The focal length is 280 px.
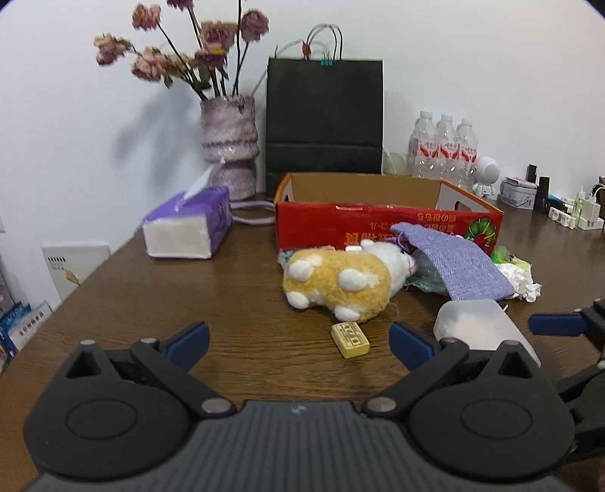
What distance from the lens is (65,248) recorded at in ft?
2.694

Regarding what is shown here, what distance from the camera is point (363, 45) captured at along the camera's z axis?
22.43 inches

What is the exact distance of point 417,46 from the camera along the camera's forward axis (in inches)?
21.95

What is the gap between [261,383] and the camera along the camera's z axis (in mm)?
194

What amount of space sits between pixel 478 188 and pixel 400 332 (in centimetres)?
75.8

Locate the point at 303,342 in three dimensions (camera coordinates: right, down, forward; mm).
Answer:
(3, 76, 234)

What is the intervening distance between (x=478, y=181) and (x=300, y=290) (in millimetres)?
701

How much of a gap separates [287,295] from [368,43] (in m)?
0.681

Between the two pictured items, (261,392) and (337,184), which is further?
(337,184)

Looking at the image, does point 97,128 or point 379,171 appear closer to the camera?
point 379,171

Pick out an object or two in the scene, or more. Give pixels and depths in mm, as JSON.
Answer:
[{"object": "plush toy", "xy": [340, 282], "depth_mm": 231}, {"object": "bench", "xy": [189, 303], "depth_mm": 285}, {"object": "red cardboard box", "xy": [386, 223], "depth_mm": 350}]

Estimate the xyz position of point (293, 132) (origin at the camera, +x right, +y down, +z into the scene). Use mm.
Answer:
(-15, -264, 573)

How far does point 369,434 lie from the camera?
49 mm

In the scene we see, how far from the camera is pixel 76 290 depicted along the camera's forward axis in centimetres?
29.7

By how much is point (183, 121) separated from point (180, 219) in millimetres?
472

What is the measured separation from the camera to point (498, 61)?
539 mm

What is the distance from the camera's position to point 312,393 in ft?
0.604

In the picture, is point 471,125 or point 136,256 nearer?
point 136,256
